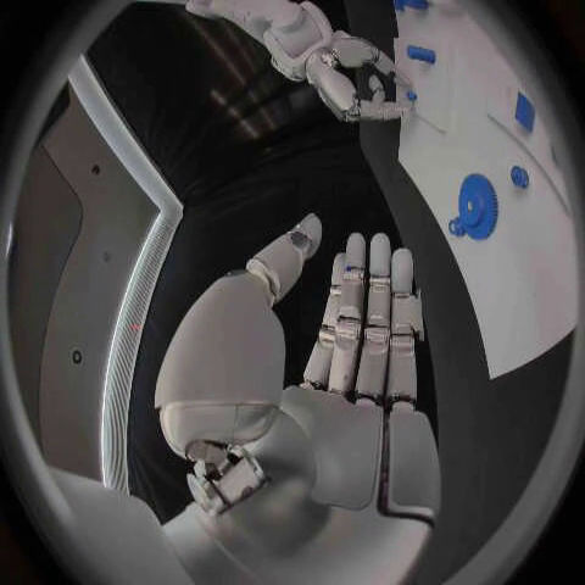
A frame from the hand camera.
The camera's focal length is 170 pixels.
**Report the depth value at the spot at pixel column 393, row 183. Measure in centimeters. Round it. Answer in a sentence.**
Relative to the camera, the spot at pixel column 393, row 183 sits at a depth of 36 cm.

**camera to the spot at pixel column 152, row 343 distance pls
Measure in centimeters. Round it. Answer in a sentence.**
The camera is separated from the spot at pixel column 152, row 343 by 101 cm.

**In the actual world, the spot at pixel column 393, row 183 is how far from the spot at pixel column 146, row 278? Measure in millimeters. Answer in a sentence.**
A straight line from the spot at pixel column 393, row 183 to the spot at pixel column 146, row 278 would be 1711 mm long.

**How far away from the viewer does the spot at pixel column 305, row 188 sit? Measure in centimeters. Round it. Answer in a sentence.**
The z-distance from the camera to the spot at pixel column 305, row 188 is 90 cm.

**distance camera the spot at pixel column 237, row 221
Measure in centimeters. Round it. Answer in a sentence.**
The spot at pixel column 237, row 221 has a depth from the camera of 101 cm.

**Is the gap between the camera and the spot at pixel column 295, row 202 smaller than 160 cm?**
Yes.

